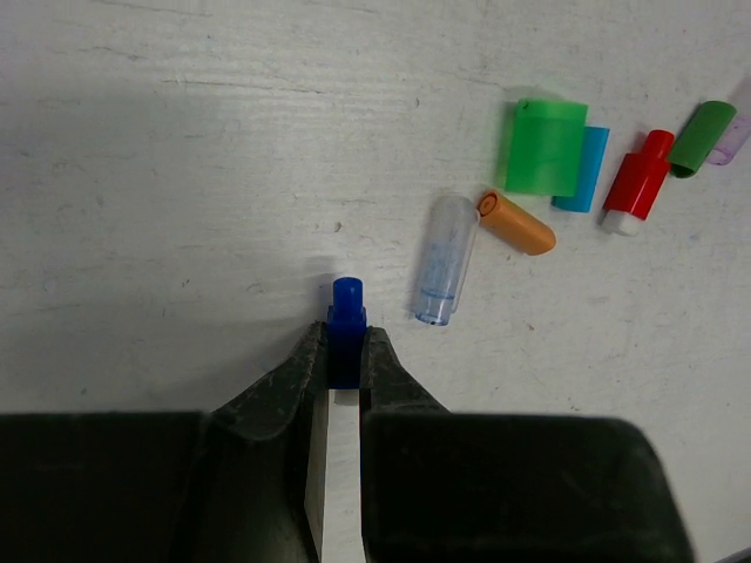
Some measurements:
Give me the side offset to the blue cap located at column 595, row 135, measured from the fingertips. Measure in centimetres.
8.6 cm to the right
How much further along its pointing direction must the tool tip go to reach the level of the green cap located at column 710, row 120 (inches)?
3.4 in
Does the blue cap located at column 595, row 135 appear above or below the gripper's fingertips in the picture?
above
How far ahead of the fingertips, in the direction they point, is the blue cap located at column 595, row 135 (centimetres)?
6.2 cm
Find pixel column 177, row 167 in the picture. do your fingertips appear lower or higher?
lower
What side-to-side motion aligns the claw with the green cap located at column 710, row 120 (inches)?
5.6 in to the right
